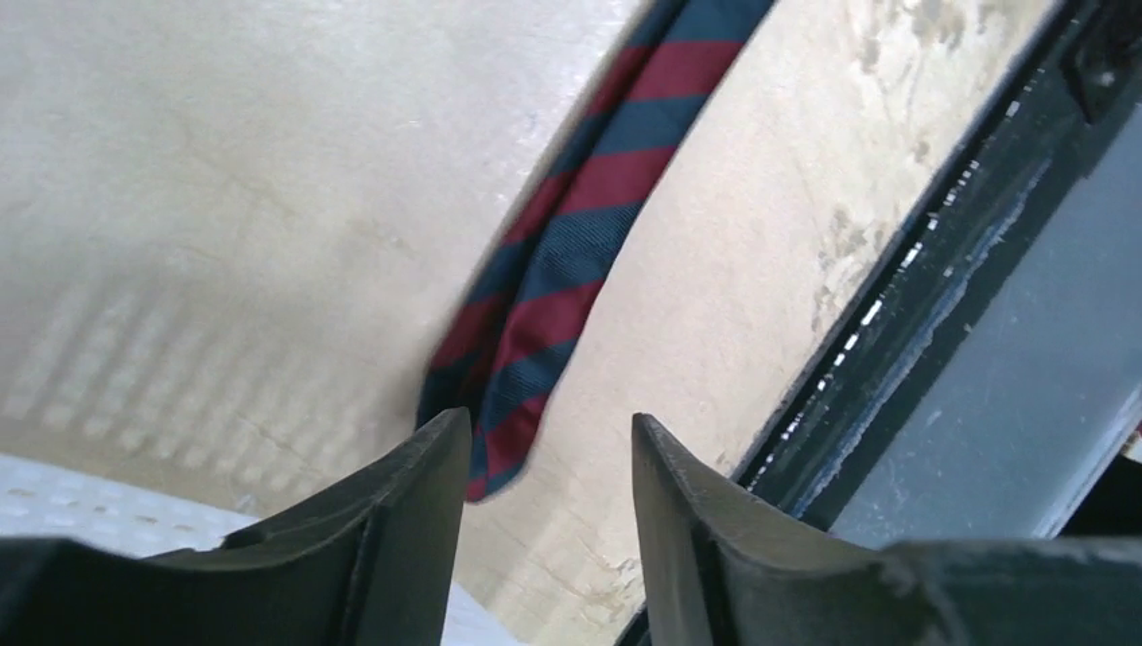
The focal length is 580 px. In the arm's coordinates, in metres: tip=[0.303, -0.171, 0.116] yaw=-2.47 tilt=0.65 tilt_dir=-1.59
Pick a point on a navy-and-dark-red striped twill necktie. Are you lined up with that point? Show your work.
Navy-and-dark-red striped twill necktie: pixel (501, 357)
Where the gripper would land, going straight down: (446, 303)
Gap right in the picture ~ 0.015 m
Gap up in the picture ~ -0.017 m
Picture right, in the arm's axes = (cos(yaw), sin(yaw)) = (cos(-2.47), sin(-2.47)) = (-0.783, -0.622)
Picture up, in the arm's axes = (-sin(yaw), cos(yaw)) = (0.622, -0.783)
Move = gap right * picture right + gap up * picture up = 0.015 * (-0.783, -0.622) + (-0.017) * (0.622, -0.783) = (-0.022, 0.004) m
Target = tip + move = (0.303, -0.171) + (-0.022, 0.004) = (0.281, -0.167) m
Distance to move = sqrt((-0.022)**2 + 0.004**2) = 0.022 m
Lined up (within 0.02 m)? 0.022 >= 0.02, so no
